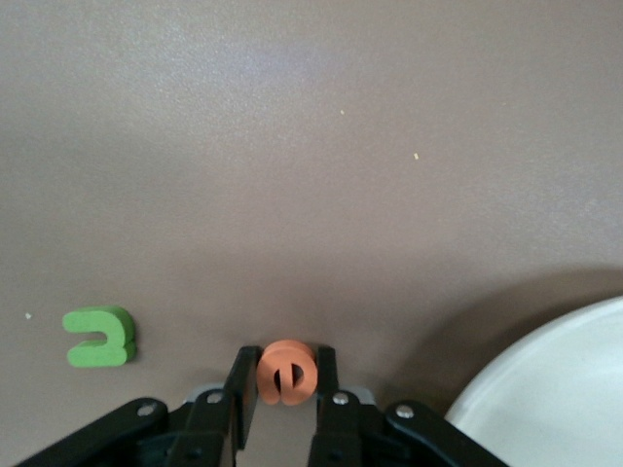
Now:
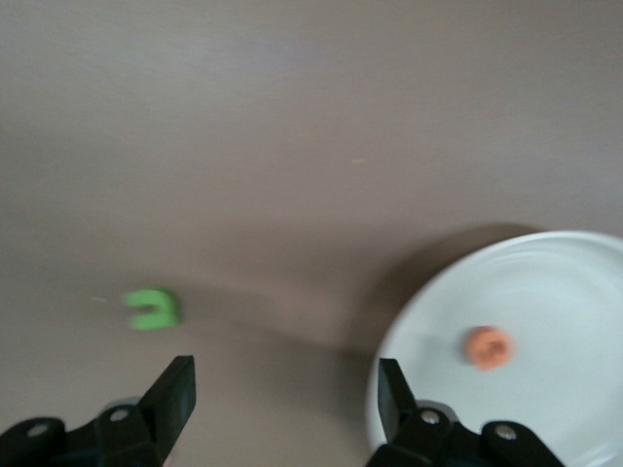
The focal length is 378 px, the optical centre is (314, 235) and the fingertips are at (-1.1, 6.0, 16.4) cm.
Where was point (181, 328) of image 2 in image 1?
[132, 369]
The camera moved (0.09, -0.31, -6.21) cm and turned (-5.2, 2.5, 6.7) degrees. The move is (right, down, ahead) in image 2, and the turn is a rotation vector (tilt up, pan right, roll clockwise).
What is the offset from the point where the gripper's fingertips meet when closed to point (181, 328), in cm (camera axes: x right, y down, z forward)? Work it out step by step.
Same point in image 1: (132, 369)
Lens distortion: small
Without the rotation = (132, 369) rotated by (5.2, -2.5, -6.7) degrees = (132, 355)
Disparity in x = 132 - 181 = -49 px
Pixels from centre = 132 - 314 = -182 px
Depth = (focal length · move right - pixels from centre · move ahead) / disparity = (378 · 0.09 - (-182) · (-6.21)) / (-49) = (34.02 - 1130.22) / (-49) = -1096.2 / (-49) = 22.4 cm
Right of the camera = (x - centre x) · depth / focal length = (181 - 314) · 22.4 / 378 = -7.9 cm
Down from the camera = (y - centre y) · depth / focal length = (328 - 235) · 22.4 / 378 = 5.5 cm
Offset = (right, down, depth) - fingertips = (-7.9, 5.5, 22.4) - (-1.1, 6.0, 16.4) = (-6.8, -0.5, 6.0) cm
Would the fingertips close on that exact spot? no
